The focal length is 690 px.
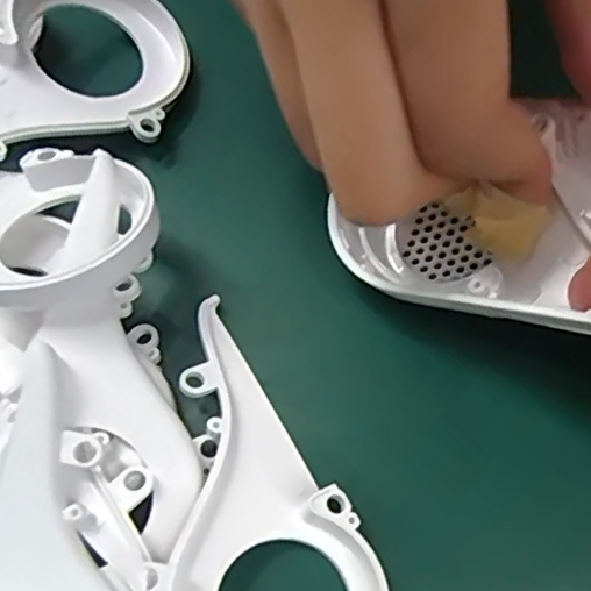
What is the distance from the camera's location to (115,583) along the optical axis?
0.440 feet

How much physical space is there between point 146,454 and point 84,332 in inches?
1.13

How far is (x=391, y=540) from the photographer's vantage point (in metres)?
0.154

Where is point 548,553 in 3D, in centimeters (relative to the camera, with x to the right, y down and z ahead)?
(5.7, 5.8, 14.5)

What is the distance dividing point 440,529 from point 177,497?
0.061 m

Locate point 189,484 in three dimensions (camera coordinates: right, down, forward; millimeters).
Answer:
(-22, 41, 143)

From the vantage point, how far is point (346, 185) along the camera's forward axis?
0.433ft

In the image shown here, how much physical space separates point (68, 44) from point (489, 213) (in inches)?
5.20

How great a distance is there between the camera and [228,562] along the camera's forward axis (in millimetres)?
137

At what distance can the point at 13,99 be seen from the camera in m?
0.185

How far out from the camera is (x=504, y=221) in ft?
0.489

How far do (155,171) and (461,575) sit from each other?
129mm

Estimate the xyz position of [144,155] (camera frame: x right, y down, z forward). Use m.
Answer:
(-0.039, -0.036, 0.194)

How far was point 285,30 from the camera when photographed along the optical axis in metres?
0.128

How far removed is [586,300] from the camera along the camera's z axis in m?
0.139

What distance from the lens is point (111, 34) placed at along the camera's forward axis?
21.5 cm

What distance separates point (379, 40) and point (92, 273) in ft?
0.249
